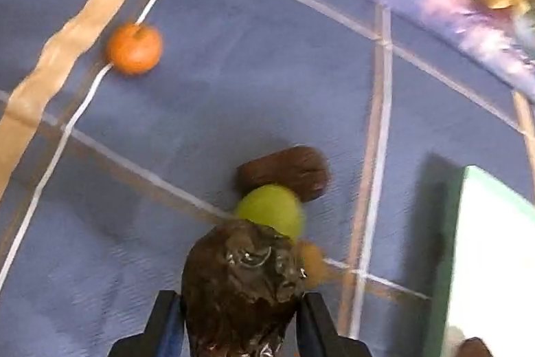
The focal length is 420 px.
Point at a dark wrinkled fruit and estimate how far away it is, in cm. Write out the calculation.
Position in the image: (298, 168)
Endpoints: (236, 173), (329, 173)
Apparent span = 329 - 236 = 93 px
Real span: about 5.5 cm
Distance = focal length * real span / apparent span = 420 * 5.5 / 93 = 24.8 cm
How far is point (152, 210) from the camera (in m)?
0.228
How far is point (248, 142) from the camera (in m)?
0.265
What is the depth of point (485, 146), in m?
0.338
